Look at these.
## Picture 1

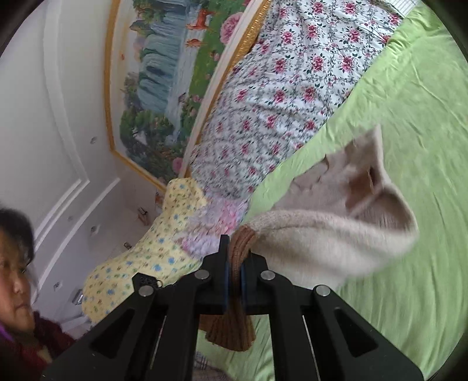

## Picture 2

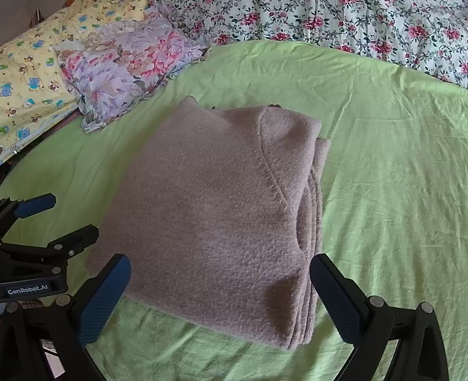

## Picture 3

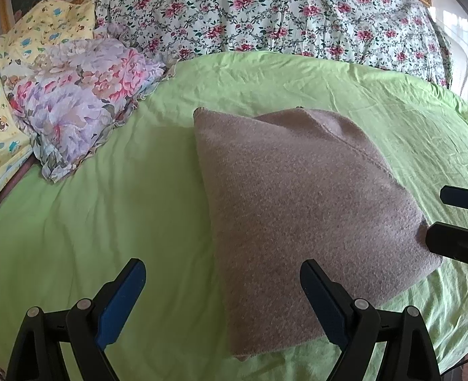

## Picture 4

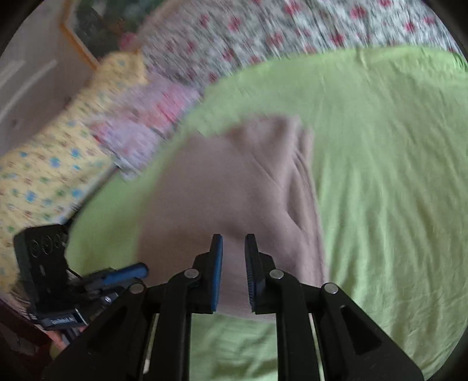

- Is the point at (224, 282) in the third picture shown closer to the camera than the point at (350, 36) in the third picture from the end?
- Yep.
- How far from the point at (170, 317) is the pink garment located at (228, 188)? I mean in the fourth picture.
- 0.15 metres.
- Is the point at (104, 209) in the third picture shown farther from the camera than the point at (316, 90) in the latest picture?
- Nope.
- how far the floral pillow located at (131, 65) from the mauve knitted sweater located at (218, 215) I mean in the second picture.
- 0.49 metres.
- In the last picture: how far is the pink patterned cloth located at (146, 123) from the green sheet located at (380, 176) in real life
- 0.60 metres.
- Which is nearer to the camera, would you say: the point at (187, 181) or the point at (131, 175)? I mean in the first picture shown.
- The point at (187, 181).
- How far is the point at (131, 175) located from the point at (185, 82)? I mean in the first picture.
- 1.67 metres.
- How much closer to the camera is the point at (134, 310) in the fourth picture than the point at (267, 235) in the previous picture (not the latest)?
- 0.10 metres.
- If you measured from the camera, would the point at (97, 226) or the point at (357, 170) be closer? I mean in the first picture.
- The point at (357, 170).
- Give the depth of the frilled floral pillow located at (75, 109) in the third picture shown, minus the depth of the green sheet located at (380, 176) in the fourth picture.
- 0.13 metres.
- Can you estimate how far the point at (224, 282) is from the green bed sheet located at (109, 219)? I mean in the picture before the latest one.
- 0.18 metres.
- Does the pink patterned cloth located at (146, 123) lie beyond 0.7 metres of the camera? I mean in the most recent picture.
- Nope.
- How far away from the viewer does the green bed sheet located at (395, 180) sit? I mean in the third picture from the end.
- 0.23 metres.
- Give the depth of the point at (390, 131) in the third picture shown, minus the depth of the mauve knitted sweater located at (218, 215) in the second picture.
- 0.16 metres.
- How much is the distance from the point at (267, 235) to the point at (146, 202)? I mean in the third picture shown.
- 0.17 metres.
